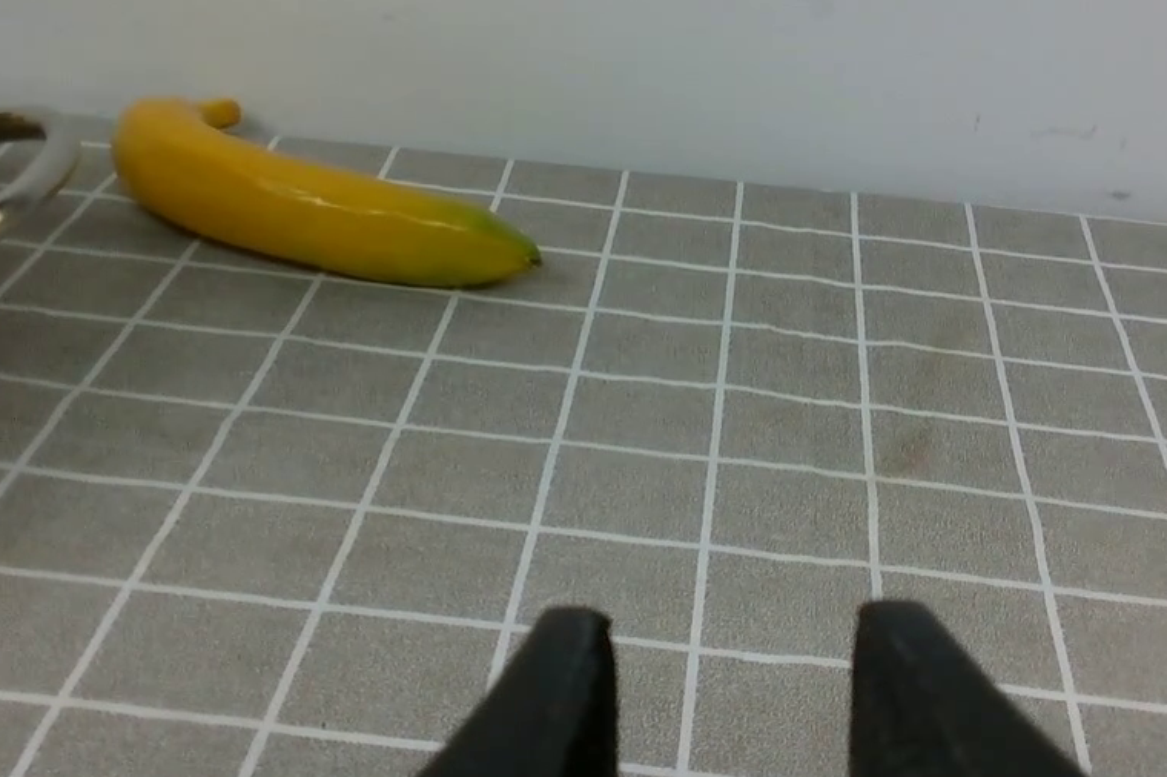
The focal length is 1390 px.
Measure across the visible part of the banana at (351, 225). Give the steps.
Physical size ~ 15.6 cm
Edge pixels: (116, 125), (486, 284)
Apparent size = sqrt((486 - 116)**2 + (284 - 125)**2) = 403 px
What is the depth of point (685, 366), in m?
0.469
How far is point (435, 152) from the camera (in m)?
0.601
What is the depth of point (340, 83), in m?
0.592
